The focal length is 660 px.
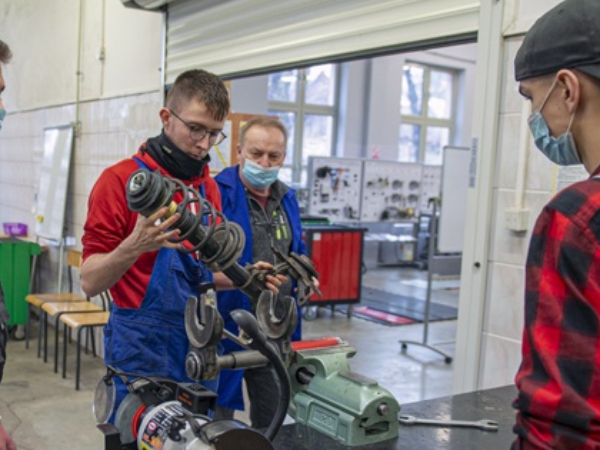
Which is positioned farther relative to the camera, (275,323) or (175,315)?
(175,315)

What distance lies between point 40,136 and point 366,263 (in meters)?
5.44

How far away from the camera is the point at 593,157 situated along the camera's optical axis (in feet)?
3.16

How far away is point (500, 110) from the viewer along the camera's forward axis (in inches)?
91.5

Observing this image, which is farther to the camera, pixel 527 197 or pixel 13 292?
pixel 13 292

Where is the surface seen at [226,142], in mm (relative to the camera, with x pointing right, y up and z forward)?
(-466, 523, 4130)

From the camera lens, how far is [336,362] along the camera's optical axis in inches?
65.9

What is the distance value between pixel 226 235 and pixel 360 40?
1727mm

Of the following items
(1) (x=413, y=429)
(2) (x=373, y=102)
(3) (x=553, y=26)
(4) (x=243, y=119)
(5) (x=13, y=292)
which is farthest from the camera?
(2) (x=373, y=102)

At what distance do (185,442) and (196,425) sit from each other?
0.03 meters

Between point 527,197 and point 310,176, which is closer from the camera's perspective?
point 527,197

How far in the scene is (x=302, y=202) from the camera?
780 centimetres

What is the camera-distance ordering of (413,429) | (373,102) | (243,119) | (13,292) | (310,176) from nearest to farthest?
(413,429) → (243,119) → (13,292) → (310,176) → (373,102)

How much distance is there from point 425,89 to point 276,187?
27.5 feet

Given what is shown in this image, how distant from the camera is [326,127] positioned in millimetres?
9483

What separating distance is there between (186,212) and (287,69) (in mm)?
2127

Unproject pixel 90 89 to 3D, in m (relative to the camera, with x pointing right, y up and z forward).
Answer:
(-1.63, 1.05, 5.01)

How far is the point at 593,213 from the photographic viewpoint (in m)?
0.83

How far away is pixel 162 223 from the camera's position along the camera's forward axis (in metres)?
1.37

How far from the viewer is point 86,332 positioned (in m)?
5.00

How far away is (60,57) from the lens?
5.47 meters

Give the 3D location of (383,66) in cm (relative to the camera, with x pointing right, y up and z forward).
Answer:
(118, 225, 946)

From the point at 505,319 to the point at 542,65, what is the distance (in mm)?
1540
